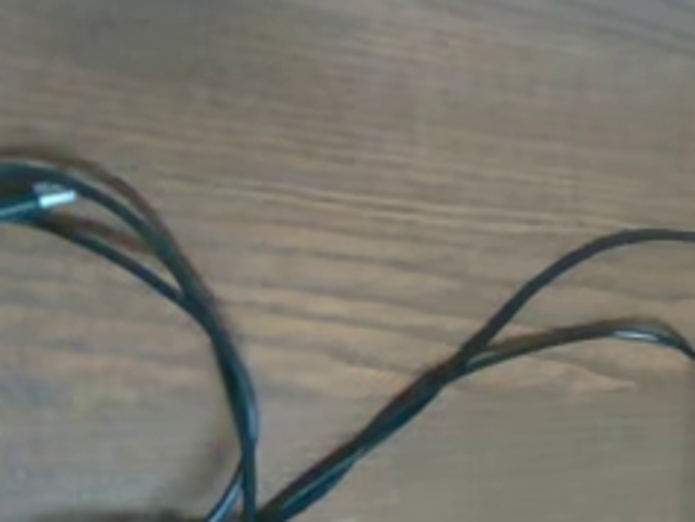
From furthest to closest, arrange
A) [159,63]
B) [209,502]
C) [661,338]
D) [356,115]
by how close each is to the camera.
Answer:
[661,338] → [356,115] → [159,63] → [209,502]

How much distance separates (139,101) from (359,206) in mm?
100

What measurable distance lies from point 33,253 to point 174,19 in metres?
0.116

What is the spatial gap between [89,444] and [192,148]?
4.98 inches

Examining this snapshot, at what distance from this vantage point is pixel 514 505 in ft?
1.425

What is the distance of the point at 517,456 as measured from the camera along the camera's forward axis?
1.445 feet

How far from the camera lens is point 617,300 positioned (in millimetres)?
481

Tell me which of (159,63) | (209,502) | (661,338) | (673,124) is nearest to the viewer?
(209,502)

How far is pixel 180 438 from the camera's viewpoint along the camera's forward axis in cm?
39.0

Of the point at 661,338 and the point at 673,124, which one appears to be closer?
the point at 661,338

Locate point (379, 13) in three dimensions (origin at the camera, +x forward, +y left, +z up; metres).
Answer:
(0.467, -0.018, 0.118)

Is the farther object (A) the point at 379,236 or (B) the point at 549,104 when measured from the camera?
(B) the point at 549,104

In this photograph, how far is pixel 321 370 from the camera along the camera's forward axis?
416 millimetres

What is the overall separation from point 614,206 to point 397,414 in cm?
16.9

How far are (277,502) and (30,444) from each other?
0.309 feet

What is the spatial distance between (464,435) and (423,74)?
0.174 m

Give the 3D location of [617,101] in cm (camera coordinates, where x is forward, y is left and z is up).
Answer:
(51.0, -14.8, 8.8)

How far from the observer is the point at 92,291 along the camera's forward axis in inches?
15.44

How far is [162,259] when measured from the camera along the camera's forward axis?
0.404 meters

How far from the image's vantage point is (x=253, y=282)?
41.5 cm

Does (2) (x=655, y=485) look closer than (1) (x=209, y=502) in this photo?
No

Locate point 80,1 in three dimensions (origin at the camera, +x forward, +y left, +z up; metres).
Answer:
(0.417, 0.104, 0.104)

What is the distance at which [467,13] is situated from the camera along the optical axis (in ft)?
1.594
